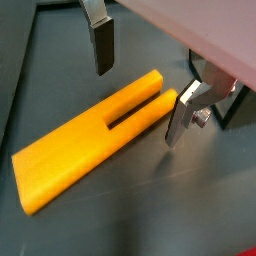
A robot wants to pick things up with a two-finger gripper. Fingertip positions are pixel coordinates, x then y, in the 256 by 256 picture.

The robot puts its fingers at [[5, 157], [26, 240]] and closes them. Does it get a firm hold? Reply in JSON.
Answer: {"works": false, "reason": "slips"}

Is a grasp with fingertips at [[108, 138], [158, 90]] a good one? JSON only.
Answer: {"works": false, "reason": "too_narrow"}

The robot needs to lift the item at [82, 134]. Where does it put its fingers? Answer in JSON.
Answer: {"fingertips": [[91, 105], [123, 165]]}

